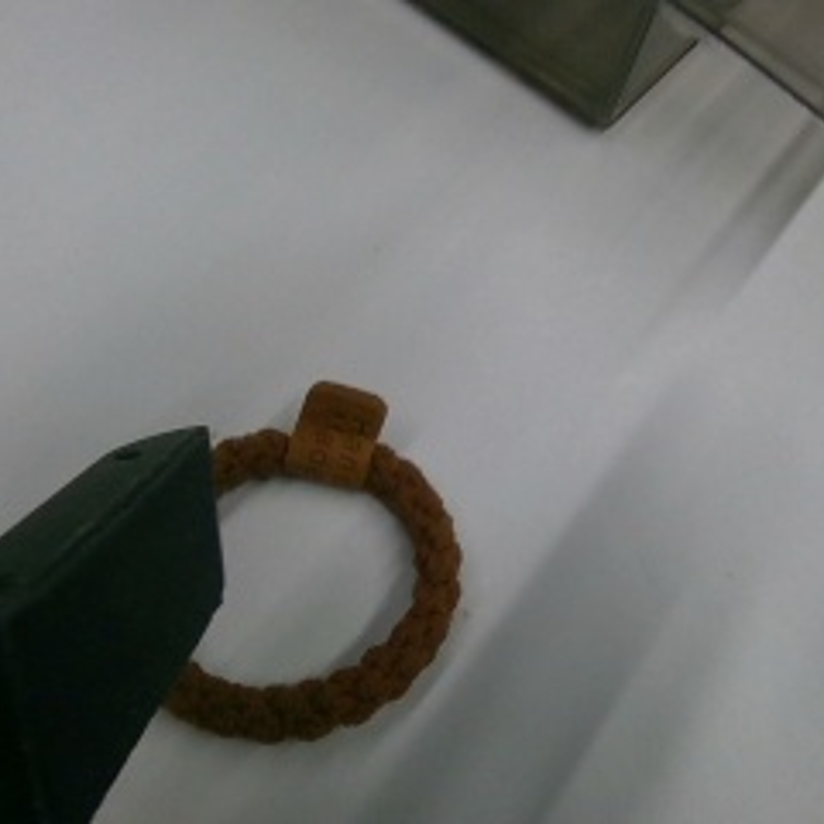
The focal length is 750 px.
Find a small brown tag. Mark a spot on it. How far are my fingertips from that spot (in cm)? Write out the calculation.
Where the fingertips would meet: pixel (544, 461), depth ≈ 11.4 cm
Small brown tag: pixel (341, 420), depth ≈ 12.9 cm
Forward = object depth - fingertip depth = 12.9 - 11.4 = 1.5 cm
Right of the fingertips ≈ -3.4 cm
Down from the fingertips ≈ -0.6 cm
Total distance = √(forward² + right² + down²) = √(1.5² + (-3.4)² + (-0.6)²) = 3.8 cm
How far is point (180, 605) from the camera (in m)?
0.083
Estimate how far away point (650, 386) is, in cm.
15.8
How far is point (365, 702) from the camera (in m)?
0.119
